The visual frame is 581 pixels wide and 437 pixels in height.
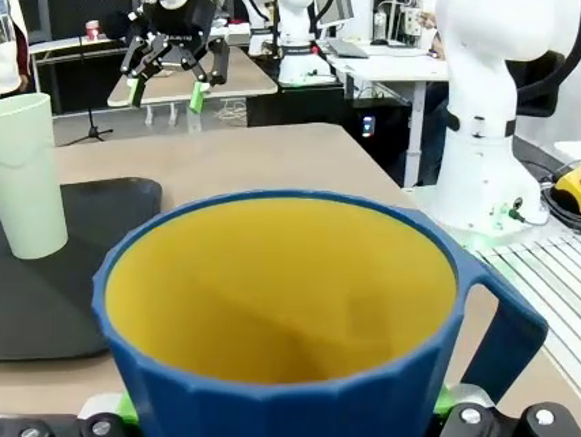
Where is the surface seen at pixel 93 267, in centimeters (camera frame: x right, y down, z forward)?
(-19.0, 4.8, 44.9)

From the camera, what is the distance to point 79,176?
67.5 centimetres

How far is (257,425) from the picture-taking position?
0.070 meters

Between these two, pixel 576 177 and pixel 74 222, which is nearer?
pixel 74 222

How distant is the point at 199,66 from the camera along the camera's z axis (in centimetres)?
61.6

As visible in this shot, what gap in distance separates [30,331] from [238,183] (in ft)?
1.131

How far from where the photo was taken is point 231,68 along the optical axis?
6.605 feet

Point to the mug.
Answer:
(286, 343)

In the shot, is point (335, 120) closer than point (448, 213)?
No

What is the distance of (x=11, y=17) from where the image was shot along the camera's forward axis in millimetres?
1740

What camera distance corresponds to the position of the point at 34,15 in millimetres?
3869

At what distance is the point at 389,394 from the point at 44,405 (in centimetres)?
30.7

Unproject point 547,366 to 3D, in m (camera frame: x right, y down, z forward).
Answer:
(0.192, 0.111, 0.322)

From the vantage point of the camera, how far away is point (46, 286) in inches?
16.48

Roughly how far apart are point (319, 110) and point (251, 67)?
42.1 centimetres

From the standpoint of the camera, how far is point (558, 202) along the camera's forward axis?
840 millimetres

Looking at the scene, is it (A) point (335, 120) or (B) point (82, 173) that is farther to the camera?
(A) point (335, 120)

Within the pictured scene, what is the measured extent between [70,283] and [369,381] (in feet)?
1.364
